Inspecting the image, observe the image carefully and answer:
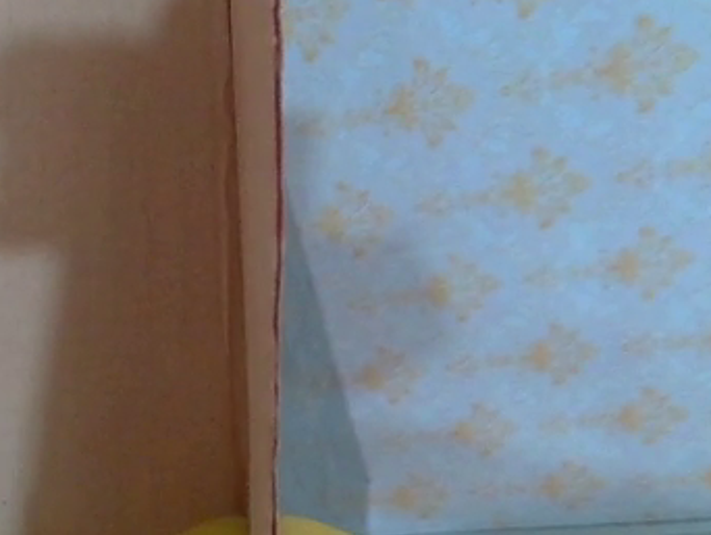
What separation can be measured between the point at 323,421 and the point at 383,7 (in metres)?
0.273

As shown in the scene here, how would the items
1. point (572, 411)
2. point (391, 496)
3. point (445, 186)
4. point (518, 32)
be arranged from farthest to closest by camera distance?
1. point (391, 496)
2. point (572, 411)
3. point (445, 186)
4. point (518, 32)

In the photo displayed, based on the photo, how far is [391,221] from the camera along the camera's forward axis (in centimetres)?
54.9

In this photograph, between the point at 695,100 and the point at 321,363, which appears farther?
the point at 321,363

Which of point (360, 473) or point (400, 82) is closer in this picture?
point (400, 82)

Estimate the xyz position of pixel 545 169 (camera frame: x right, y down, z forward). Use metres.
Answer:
(0.118, -0.061, 0.524)

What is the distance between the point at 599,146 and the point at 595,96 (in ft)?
0.112

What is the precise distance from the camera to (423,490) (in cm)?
70.9

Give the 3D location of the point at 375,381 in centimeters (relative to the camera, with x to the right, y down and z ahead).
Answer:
(1.4, 8.8, 63.6)

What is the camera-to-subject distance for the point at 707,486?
2.257 ft

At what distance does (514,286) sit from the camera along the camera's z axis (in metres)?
0.578

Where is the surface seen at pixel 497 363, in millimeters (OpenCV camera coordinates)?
(104, 71, 620)

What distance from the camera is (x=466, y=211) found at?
21.38 inches

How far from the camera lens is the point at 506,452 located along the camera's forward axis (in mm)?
676

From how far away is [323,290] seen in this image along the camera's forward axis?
1.913 feet

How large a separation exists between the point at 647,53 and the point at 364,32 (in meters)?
0.160

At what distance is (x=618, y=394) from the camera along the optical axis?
63.5 centimetres

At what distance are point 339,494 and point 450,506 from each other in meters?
0.168

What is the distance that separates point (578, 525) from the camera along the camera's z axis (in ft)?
2.364

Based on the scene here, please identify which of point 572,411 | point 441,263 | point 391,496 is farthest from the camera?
point 391,496

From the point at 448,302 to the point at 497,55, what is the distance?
7.27 inches

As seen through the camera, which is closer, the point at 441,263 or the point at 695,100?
the point at 695,100

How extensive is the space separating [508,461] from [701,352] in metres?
0.173
